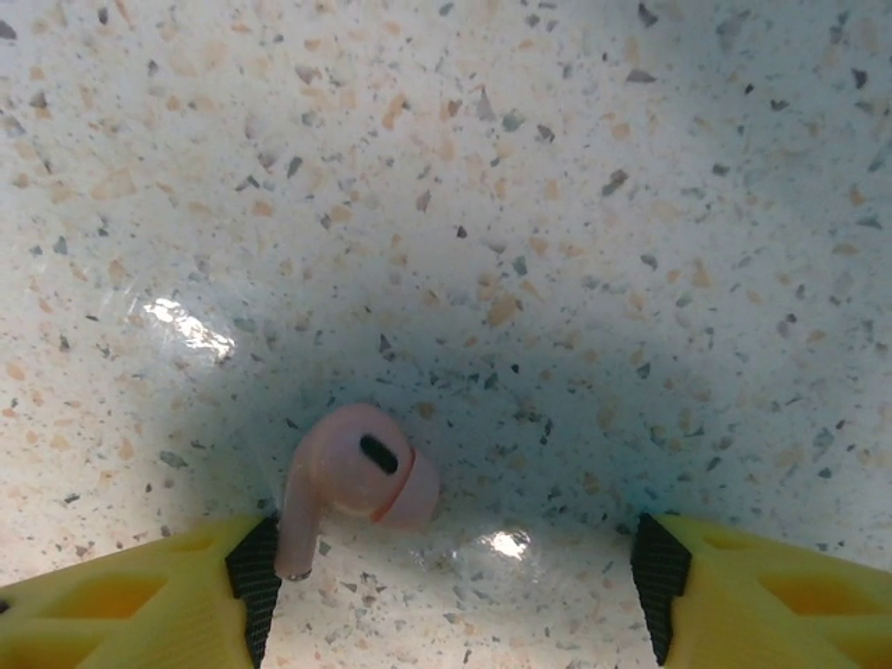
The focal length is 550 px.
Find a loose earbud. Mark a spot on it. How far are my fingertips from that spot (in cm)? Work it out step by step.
Where the fingertips would meet: pixel (456, 542), depth: about 9.3 cm
Loose earbud: pixel (356, 474), depth: about 7.9 cm
Ahead = object depth - fingertip depth = 7.9 - 9.3 = -1.4 cm
Right of the fingertips: about -1.5 cm
Down from the fingertips: about -1.5 cm
Total distance = sqrt(ahead^2 + right^2 + down^2) = sqrt((-1.4)^2 + (-1.5)^2 + (-1.5)^2) = 2.5 cm
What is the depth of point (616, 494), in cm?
9.1
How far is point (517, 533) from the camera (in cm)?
9.3
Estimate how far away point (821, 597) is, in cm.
6.8
